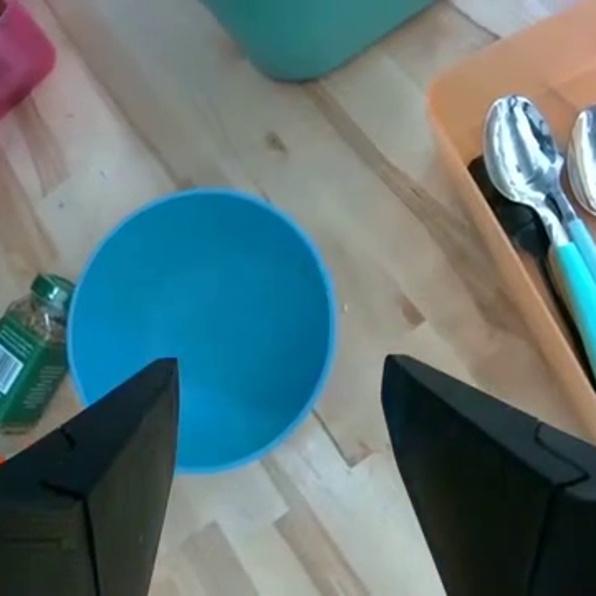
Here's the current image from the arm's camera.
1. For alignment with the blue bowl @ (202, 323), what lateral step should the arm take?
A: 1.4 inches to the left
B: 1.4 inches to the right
A: 1.4 inches to the left
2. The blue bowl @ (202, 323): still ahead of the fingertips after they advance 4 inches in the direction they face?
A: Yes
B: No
A: Yes
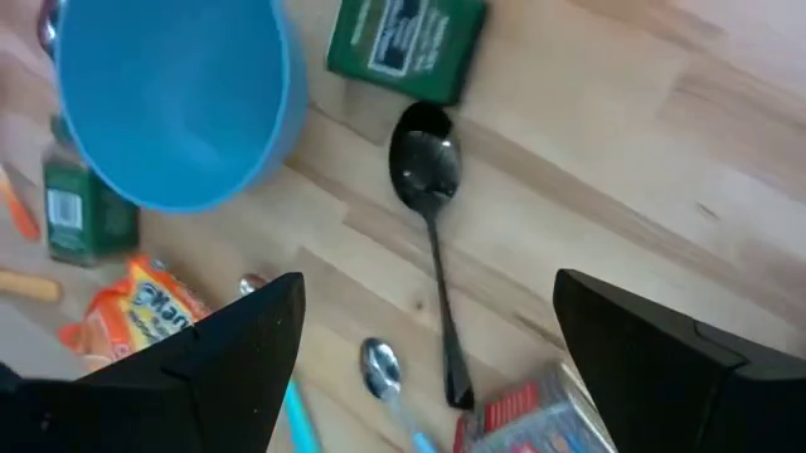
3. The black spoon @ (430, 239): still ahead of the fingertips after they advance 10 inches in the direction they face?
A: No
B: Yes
A: No
